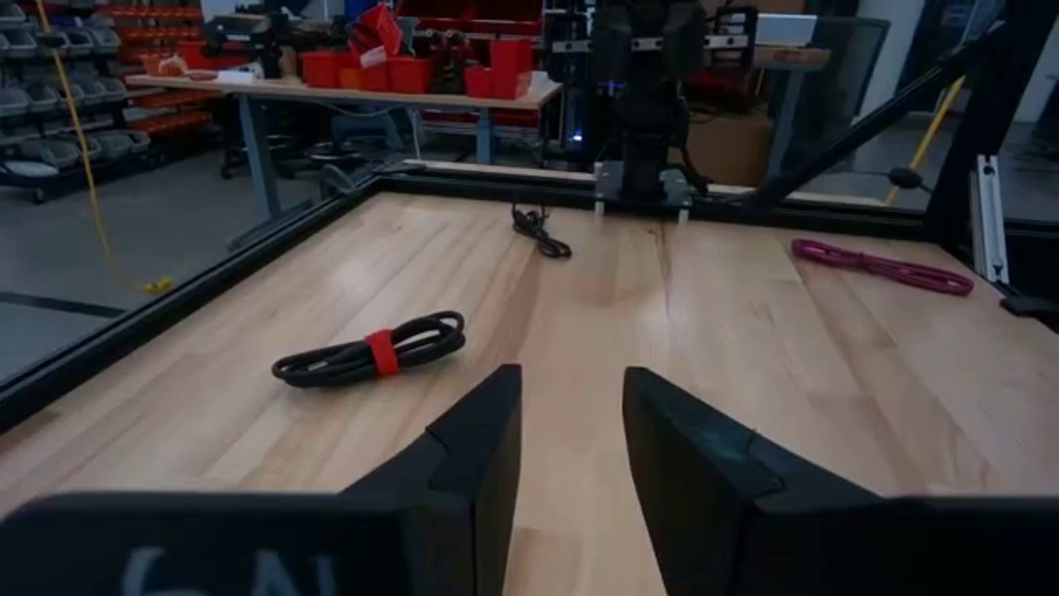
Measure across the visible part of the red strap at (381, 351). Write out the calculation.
True span ≈ 3.0 cm
Opposite edges: (377, 331), (387, 374)
Span in the image = √((387 - 377)² + (374 - 331)²) = 44 px
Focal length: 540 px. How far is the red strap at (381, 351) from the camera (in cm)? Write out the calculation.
Distance from the camera = focal length · true span / span in the image = 540 · 3.0 / 44 = 36.8 cm
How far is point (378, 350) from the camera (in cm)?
36.1
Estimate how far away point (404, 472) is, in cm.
6.3
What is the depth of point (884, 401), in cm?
37.0
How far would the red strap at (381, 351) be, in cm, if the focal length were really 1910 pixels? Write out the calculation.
Distance from the camera = focal length · true span / span in the image = 1910 · 3.0 / 44 = 130.2 cm
